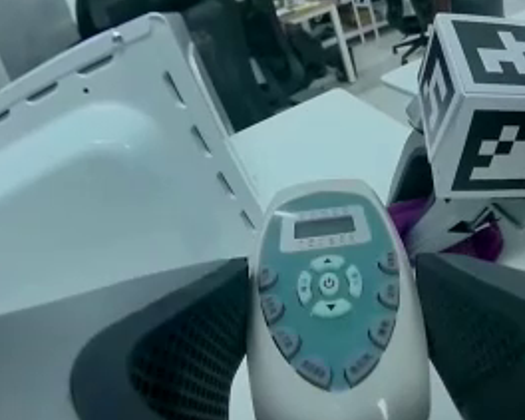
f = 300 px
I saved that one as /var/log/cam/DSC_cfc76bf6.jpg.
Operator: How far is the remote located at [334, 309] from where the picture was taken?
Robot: The range from the camera to the remote located at [334, 309] is 89 millimetres.
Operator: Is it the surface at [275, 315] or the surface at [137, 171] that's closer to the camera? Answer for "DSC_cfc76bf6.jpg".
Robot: Of the two, the surface at [275, 315] and the surface at [137, 171], the one nearest the camera is the surface at [275, 315].
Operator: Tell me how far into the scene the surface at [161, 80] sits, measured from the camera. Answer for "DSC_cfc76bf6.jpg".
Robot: The camera sees the surface at [161, 80] at a depth of 208 millimetres.
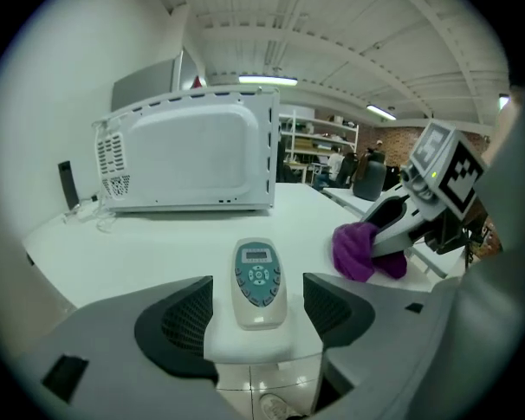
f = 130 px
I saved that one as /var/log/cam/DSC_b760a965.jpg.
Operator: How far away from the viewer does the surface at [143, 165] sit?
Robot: The camera is separated from the surface at [143, 165] by 202 millimetres.
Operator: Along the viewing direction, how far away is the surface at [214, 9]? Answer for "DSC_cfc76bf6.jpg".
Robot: The z-distance from the camera to the surface at [214, 9] is 744 millimetres.
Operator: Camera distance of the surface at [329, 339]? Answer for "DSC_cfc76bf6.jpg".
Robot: The surface at [329, 339] appears at a camera distance of 87 millimetres.
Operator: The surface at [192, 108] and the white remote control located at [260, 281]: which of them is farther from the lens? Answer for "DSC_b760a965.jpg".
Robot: Of the surface at [192, 108] and the white remote control located at [260, 281], the one farther from the camera is the surface at [192, 108].
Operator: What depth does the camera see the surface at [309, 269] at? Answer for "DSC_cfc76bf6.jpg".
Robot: The distance from the camera to the surface at [309, 269] is 96 millimetres.
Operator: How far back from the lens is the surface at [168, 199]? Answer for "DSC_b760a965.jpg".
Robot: The camera sees the surface at [168, 199] at a depth of 245 millimetres.
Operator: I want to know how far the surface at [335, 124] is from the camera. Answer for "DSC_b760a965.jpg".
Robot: The surface at [335, 124] sits 2919 millimetres from the camera.
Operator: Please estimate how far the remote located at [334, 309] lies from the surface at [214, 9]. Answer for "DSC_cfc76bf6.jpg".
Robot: Measured point to point, the remote located at [334, 309] and the surface at [214, 9] are 899 millimetres apart.
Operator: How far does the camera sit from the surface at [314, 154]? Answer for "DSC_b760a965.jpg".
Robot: The surface at [314, 154] has a depth from the camera of 3239 millimetres.
